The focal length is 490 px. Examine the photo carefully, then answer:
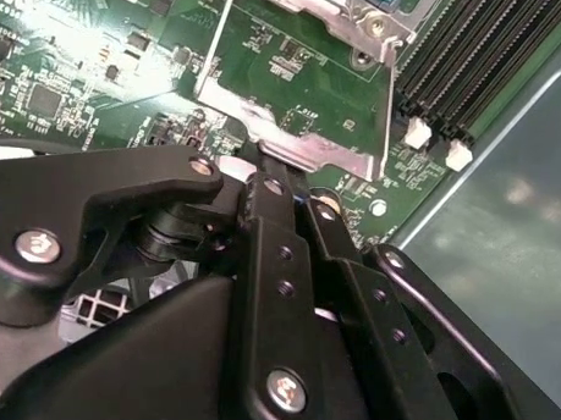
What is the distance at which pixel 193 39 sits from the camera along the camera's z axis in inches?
6.85

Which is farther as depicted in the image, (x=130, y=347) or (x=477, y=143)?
(x=477, y=143)

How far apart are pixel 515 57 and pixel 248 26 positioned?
10.1 centimetres

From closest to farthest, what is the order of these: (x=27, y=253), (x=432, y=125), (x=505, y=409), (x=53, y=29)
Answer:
(x=27, y=253)
(x=505, y=409)
(x=53, y=29)
(x=432, y=125)

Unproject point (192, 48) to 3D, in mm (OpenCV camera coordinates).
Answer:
(-33, -61, 176)

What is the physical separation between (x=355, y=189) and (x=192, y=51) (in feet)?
0.303

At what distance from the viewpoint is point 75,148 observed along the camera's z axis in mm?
187

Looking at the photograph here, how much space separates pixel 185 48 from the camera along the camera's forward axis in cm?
17.6

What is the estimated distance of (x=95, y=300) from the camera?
227 mm

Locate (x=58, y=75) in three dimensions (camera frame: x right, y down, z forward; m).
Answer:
(-0.085, -0.052, 0.176)

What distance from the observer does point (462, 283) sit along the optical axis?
190 millimetres

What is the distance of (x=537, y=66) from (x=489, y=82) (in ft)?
0.065

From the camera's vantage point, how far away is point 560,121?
0.591ft

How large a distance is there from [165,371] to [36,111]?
0.156 meters

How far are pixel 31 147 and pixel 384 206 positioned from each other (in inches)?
6.03

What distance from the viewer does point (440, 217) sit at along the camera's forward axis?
21.5 centimetres

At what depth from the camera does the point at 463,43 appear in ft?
0.596

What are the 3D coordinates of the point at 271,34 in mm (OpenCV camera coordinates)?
(-3, -65, 176)

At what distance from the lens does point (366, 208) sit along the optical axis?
0.736 feet

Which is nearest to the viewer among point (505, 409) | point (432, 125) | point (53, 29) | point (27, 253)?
point (27, 253)

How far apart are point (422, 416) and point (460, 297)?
124 millimetres

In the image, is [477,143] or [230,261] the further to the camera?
[477,143]

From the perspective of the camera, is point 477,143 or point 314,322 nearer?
point 314,322
